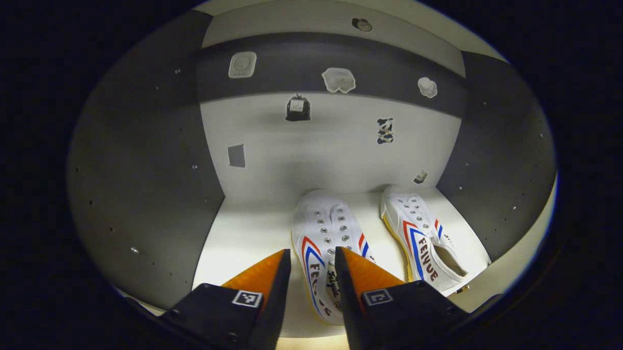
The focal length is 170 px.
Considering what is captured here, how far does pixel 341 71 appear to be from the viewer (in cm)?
16.5

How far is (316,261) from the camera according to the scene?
160mm

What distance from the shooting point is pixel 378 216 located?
252 millimetres

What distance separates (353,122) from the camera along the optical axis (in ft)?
0.695

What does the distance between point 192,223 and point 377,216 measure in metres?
0.290

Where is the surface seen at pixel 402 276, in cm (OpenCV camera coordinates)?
(12.2, 15.2, 15.3)

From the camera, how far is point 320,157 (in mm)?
247

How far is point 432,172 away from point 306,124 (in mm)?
291

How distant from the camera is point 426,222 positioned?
7.40 inches

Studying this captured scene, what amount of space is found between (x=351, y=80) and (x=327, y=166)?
15.0cm

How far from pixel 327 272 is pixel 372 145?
208 mm

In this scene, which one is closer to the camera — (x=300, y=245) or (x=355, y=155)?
(x=300, y=245)

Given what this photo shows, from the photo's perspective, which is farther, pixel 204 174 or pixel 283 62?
pixel 204 174

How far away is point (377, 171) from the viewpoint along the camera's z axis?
27.1cm

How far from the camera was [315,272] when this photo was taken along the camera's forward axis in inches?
5.79

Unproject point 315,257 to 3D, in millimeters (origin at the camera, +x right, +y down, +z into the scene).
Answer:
(4, 106, 166)

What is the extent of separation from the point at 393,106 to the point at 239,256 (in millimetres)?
329

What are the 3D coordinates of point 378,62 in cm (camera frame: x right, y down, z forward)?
(8.7, -16.8, 15.1)

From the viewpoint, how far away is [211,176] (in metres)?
0.245

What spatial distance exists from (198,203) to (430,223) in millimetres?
348

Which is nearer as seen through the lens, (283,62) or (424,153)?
(283,62)
